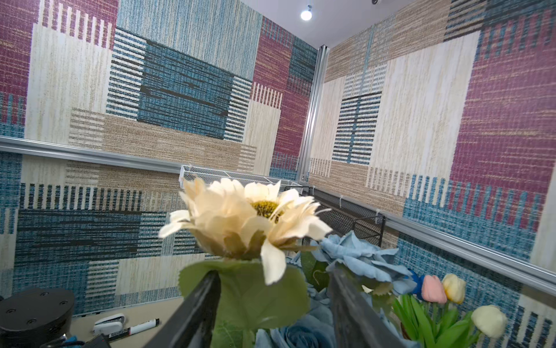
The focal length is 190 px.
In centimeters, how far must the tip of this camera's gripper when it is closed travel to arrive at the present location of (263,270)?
0.8

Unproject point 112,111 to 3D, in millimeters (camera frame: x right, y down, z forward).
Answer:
(-445, -154, 535)

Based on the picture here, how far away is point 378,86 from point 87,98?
81.5 cm

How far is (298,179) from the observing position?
873 millimetres

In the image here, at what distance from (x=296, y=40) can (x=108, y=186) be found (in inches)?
31.50

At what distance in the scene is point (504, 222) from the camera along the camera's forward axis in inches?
14.64

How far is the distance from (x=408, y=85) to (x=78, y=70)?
855 millimetres

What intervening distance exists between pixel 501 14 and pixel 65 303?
83.3 cm

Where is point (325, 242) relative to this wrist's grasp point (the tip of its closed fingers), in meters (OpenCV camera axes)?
(0.054, 0.019, 0.112)

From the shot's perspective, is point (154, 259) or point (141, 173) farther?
point (154, 259)

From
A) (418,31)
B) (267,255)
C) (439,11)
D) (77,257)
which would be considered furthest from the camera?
(77,257)

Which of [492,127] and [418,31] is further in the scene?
[418,31]

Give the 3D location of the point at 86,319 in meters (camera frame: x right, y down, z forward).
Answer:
(-0.488, 0.358, 0.505)

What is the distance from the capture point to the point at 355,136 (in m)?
0.668

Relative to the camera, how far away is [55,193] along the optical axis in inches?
19.91

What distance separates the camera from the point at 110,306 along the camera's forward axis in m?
0.606

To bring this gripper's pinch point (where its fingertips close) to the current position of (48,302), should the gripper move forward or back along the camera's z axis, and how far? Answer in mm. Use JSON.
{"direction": "forward", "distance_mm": 125}

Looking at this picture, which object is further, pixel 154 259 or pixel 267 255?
pixel 154 259

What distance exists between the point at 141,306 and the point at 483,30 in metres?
1.069

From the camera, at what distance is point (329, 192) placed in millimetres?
710

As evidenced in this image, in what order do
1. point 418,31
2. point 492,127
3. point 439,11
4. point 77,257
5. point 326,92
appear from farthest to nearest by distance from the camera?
point 326,92 > point 77,257 > point 418,31 > point 439,11 > point 492,127

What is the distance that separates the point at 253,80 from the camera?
2.352 feet

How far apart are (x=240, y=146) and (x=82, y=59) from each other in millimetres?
466

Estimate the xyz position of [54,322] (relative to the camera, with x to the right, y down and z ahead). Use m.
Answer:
(-0.230, 0.147, 0.204)

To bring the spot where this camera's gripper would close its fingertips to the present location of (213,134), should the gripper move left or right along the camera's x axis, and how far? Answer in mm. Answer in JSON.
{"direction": "left", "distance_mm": 213}

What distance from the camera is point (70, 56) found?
18.85 inches

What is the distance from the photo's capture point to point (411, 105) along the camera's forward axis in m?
0.521
